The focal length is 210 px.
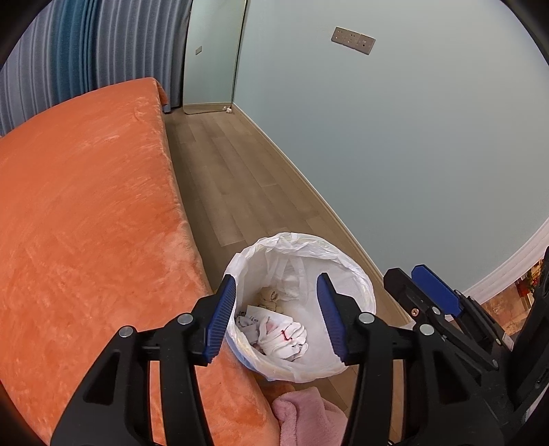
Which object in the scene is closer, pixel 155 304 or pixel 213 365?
pixel 213 365

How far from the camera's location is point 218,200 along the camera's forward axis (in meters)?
1.069

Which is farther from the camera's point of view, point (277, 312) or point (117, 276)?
point (277, 312)

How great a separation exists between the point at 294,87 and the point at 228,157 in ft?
2.036

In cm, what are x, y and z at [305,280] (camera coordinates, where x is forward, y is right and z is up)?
(43.9, 6.5, -12.3)

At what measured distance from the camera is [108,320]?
0.735 ft

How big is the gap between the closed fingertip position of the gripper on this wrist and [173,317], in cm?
23.0

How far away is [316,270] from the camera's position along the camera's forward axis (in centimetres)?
41.5

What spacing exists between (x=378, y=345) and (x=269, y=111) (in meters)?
1.555

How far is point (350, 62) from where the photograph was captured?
2.378ft

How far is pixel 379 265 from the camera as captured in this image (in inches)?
37.26

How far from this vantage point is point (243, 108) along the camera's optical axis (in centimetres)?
167.2

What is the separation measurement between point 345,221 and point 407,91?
724 mm

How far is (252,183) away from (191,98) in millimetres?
1180

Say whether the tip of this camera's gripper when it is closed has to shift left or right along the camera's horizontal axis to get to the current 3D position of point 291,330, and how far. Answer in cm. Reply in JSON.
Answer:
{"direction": "right", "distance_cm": 3.9}

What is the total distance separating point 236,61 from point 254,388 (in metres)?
2.188

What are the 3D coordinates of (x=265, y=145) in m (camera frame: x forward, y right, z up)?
(1.480, -0.073, 0.566)

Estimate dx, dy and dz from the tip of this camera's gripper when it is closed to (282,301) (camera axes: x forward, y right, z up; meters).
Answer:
(0.366, 0.018, -0.158)

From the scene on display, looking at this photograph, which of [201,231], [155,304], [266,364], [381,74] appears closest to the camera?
[266,364]

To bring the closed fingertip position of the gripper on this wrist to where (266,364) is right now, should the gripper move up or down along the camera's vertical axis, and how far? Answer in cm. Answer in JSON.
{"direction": "down", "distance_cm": 14.7}

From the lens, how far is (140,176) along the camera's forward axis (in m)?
0.418

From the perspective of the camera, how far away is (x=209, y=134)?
4.793 ft

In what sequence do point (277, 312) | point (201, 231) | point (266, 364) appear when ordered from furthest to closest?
1. point (201, 231)
2. point (277, 312)
3. point (266, 364)

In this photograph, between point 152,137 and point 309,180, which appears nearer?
point 152,137

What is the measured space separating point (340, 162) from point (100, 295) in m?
1.062

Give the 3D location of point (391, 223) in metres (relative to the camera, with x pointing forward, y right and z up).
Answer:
(0.839, 0.518, -0.001)

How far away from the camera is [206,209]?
1.013 meters
